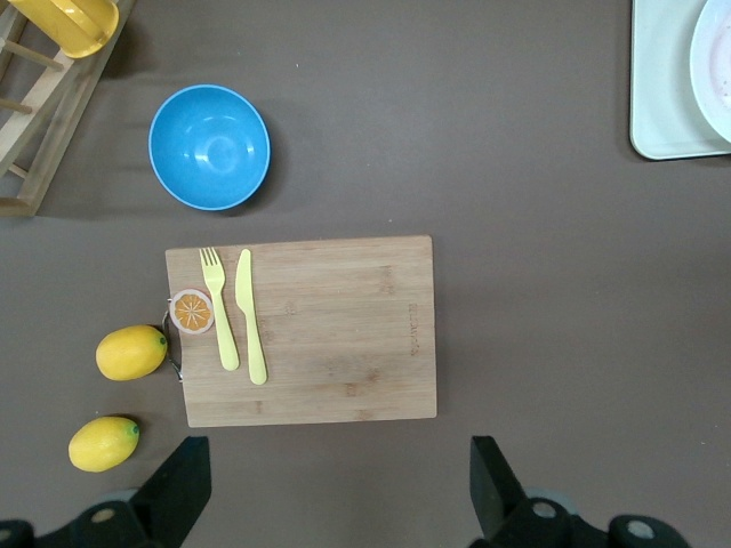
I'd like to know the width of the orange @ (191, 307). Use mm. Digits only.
53

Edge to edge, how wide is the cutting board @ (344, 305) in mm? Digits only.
321

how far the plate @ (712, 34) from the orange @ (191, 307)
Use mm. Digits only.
700

